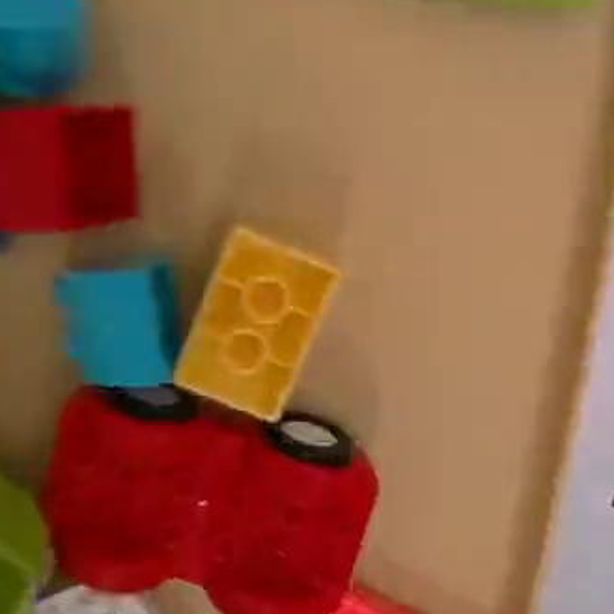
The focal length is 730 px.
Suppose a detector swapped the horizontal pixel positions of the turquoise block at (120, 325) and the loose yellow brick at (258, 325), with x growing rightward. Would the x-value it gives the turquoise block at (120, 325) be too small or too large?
too large
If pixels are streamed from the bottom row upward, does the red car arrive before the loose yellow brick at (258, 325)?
yes
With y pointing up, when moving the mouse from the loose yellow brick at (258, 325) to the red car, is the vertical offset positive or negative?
negative
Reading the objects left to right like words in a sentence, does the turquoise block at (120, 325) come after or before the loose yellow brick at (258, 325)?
before
